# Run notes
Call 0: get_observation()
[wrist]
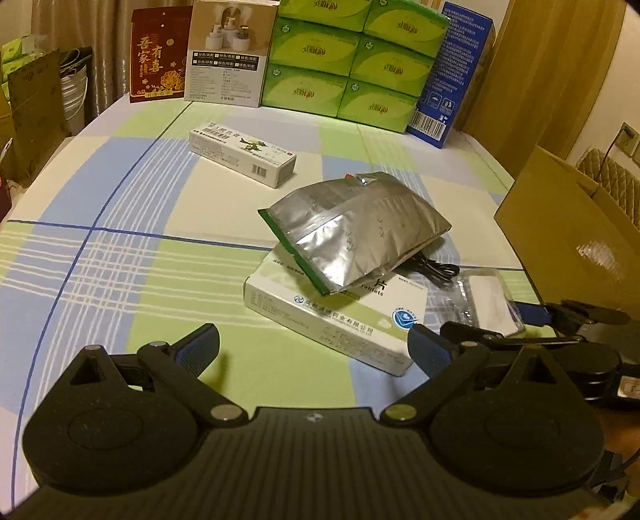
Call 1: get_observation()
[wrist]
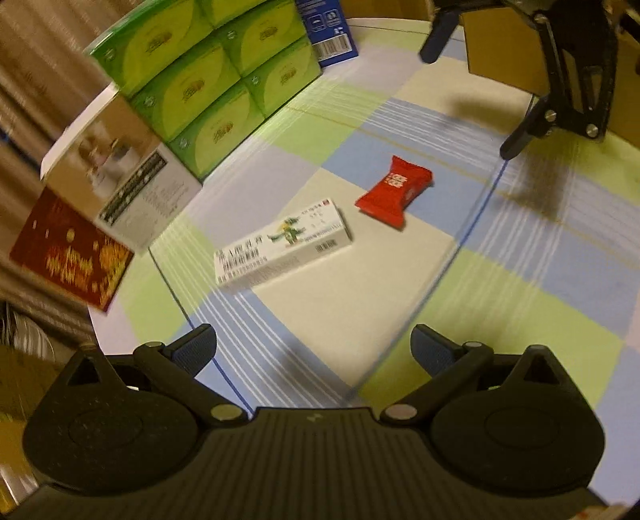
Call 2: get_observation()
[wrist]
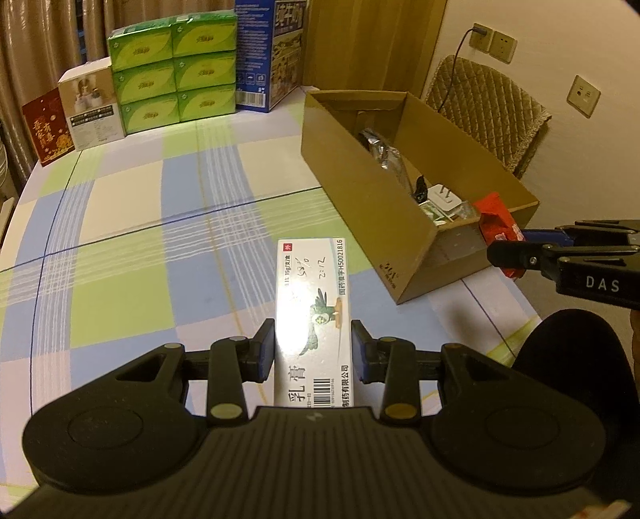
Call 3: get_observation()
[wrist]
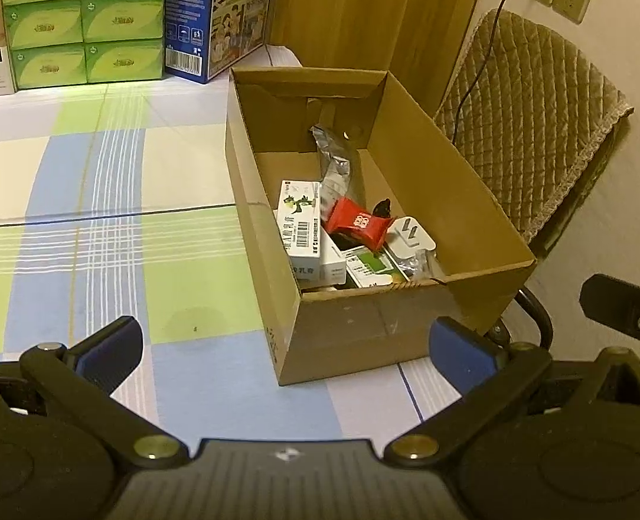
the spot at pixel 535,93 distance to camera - 74.2 cm.
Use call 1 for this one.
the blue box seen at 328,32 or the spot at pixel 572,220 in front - The spot at pixel 572,220.
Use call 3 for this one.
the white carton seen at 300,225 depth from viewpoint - 37.6 cm.
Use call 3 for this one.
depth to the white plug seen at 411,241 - 45.9 cm.
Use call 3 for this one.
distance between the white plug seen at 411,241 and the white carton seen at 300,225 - 14.1 cm.
